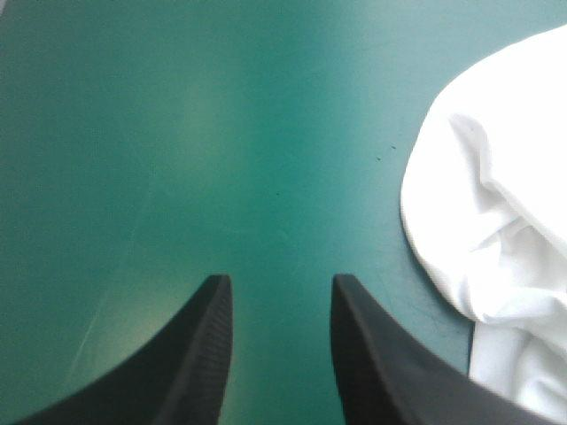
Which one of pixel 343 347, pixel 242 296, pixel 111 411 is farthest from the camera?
pixel 242 296

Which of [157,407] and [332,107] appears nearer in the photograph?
[157,407]

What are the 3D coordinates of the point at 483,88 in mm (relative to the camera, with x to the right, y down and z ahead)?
(140, -71, 304)

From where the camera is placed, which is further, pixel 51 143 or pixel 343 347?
pixel 51 143

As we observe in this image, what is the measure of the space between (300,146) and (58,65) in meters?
0.234

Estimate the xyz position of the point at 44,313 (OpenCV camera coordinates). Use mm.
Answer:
(-165, 87, 312)

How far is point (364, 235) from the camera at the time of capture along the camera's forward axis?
29.2 centimetres

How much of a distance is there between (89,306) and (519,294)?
27.4 cm

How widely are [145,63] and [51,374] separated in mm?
247

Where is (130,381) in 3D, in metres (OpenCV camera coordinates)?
(-0.024, 0.030, 0.070)

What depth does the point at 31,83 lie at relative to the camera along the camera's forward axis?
0.386m

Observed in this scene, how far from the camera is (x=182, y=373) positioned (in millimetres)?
72

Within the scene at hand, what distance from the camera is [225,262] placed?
298 mm

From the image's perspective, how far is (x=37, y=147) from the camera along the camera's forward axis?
361 mm

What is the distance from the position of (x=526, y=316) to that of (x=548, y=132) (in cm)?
12.0

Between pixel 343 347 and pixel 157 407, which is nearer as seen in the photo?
pixel 157 407

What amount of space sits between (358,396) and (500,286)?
0.666 ft

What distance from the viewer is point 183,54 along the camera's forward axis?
37.0 centimetres

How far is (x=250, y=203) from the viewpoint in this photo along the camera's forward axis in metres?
0.310

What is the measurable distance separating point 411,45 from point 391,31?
20 millimetres

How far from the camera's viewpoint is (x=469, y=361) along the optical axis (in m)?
0.256

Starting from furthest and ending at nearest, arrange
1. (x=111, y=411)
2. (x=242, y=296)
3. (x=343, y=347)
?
(x=242, y=296)
(x=343, y=347)
(x=111, y=411)

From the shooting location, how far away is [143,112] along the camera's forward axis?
356 mm
